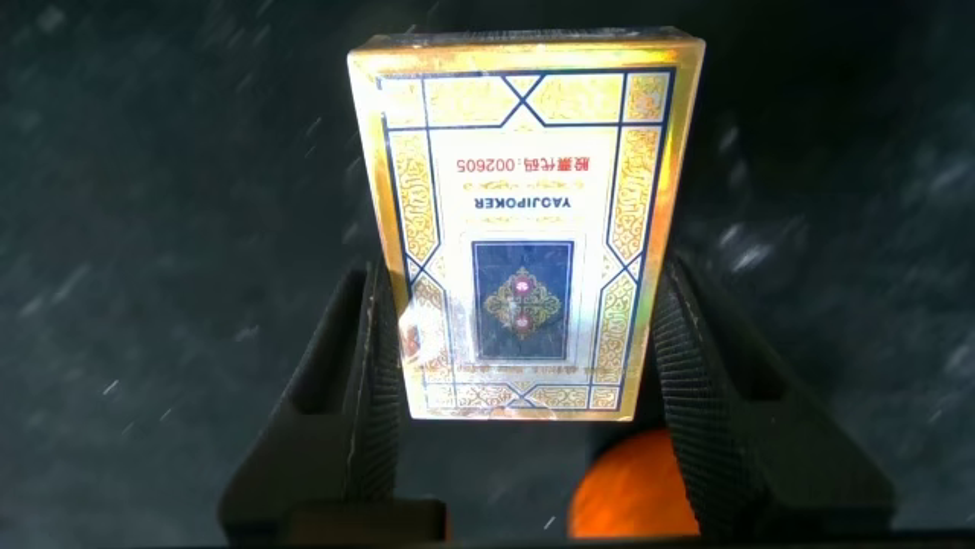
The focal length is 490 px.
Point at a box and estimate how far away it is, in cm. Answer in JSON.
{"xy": [524, 229], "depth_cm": 10.3}
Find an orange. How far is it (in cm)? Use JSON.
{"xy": [632, 487], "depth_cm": 14.0}
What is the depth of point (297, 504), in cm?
6.7
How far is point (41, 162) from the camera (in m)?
0.129
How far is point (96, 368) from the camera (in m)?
0.176
